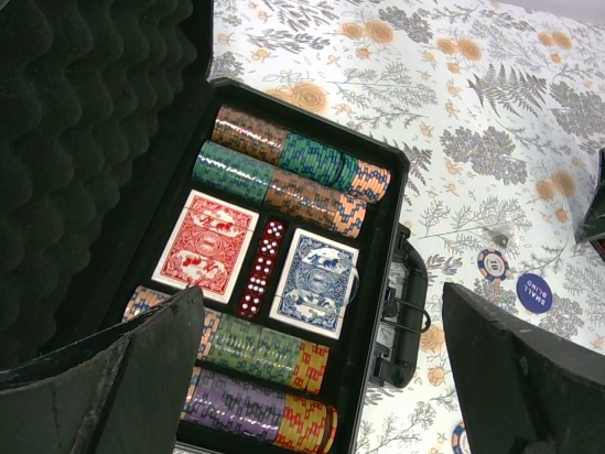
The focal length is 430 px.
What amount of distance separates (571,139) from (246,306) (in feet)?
1.788

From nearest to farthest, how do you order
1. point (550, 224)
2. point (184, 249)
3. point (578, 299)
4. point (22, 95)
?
point (22, 95), point (184, 249), point (578, 299), point (550, 224)

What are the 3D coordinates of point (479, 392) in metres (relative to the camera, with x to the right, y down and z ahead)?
(0.047, 0.044, 0.109)

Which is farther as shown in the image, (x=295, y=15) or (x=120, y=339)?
(x=295, y=15)

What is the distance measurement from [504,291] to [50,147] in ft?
1.467

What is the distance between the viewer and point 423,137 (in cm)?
53.6

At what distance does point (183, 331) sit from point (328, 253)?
0.925 feet

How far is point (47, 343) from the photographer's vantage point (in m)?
0.284

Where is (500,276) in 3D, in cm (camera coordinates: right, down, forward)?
(22.7, 5.6, 47.9)

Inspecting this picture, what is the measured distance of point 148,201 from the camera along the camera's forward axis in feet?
1.161

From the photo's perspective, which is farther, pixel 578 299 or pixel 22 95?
pixel 578 299

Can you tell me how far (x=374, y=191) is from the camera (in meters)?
0.430

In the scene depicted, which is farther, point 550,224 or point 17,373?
point 550,224

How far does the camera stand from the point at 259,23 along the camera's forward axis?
540mm

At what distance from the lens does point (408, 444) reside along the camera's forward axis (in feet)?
1.240

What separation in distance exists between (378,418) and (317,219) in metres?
0.190

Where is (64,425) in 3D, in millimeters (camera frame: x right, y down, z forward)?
(-39, 33, 72)

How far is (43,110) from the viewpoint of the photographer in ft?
0.715

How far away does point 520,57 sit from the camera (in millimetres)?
661

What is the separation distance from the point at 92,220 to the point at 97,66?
0.322 ft

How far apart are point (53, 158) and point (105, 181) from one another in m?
0.070

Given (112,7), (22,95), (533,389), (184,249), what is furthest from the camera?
(184,249)

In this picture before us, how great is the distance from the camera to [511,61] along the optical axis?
0.650m
